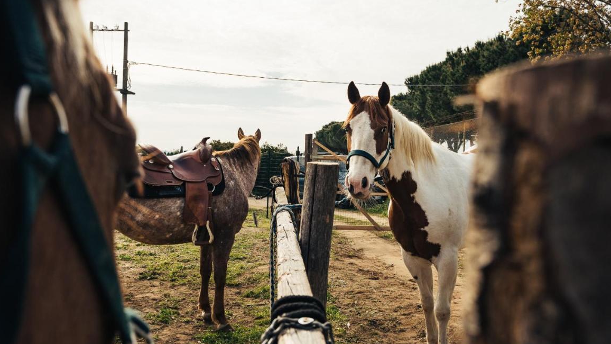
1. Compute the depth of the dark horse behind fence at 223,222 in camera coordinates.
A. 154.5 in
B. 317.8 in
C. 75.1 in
A. 154.5 in
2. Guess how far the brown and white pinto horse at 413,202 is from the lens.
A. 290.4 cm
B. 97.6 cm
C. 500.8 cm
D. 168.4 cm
A. 290.4 cm
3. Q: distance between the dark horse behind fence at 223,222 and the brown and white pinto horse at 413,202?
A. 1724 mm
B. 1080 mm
A. 1724 mm
